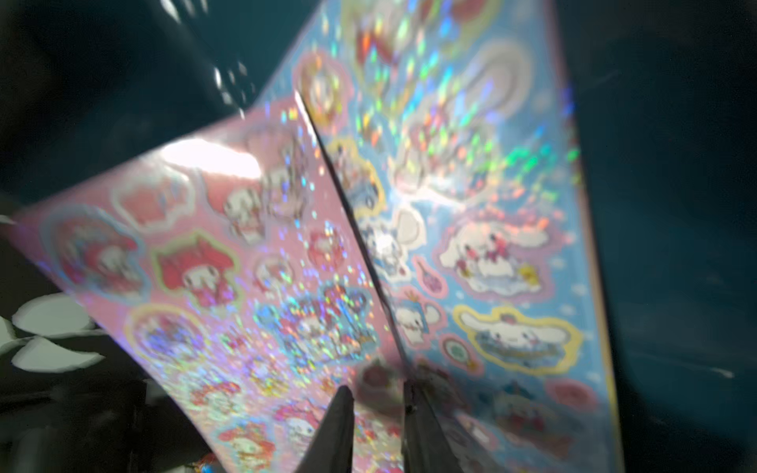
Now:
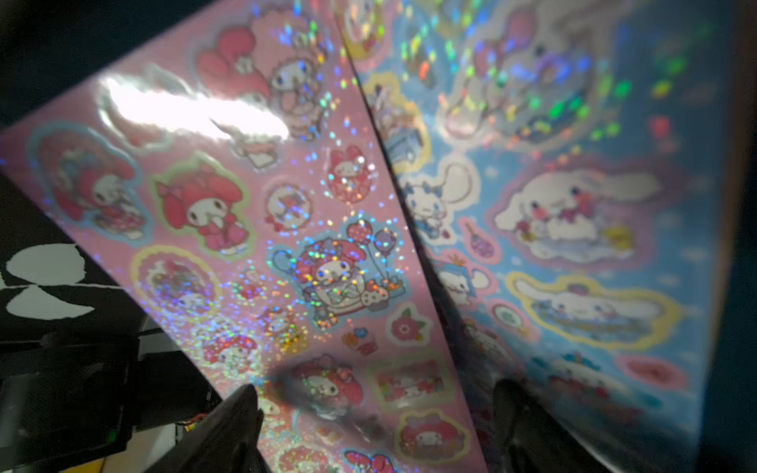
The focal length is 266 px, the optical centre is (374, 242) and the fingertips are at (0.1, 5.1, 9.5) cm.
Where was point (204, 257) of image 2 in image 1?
[195, 313]
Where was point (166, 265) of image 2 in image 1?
[160, 321]
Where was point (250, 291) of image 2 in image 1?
[236, 342]
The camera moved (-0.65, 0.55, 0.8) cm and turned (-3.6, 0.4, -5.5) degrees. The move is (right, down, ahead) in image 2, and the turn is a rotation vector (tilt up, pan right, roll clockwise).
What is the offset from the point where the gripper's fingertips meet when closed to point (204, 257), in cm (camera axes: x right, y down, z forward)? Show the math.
Match in image 1: (195, 313)
Lens distortion: small, but non-square pixels can throw off triangulation
Estimated depth ~ 7.8 cm
Right of the camera = (x - centre x) * depth / focal length = (204 - 374) * 7.8 / 266 = -5.0 cm
Down from the camera = (y - centre y) * depth / focal length = (257 - 242) * 7.8 / 266 = 0.4 cm
Offset = (right, down, depth) - fingertips = (-5.0, 0.4, 7.8) - (0.1, 5.1, 9.5) = (-5.1, -4.7, -1.7) cm
Between the fingers? no
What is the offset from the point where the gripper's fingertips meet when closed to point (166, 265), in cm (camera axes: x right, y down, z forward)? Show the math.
Match in image 1: (160, 321)
Lens distortion: small, but non-square pixels can throw off triangulation
Estimated depth ~ 7.9 cm
Right of the camera = (x - centre x) * depth / focal length = (166 - 374) * 7.9 / 266 = -6.2 cm
Down from the camera = (y - centre y) * depth / focal length = (265 - 242) * 7.9 / 266 = 0.7 cm
Offset = (right, down, depth) - fingertips = (-6.2, 0.7, 7.9) - (0.1, 5.1, 9.5) = (-6.3, -4.4, -1.6) cm
Between the fingers? no
